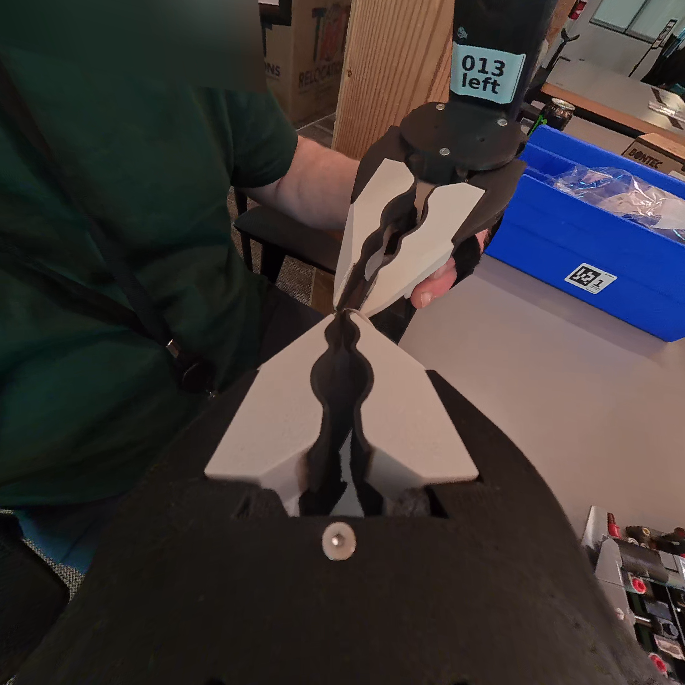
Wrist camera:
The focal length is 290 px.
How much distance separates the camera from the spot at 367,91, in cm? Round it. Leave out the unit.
48
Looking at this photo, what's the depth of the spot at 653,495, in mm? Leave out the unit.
243
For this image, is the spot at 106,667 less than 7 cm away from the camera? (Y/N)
Y
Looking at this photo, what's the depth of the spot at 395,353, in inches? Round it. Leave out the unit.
4
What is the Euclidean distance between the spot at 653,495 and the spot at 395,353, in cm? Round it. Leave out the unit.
31
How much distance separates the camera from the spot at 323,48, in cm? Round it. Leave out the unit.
229
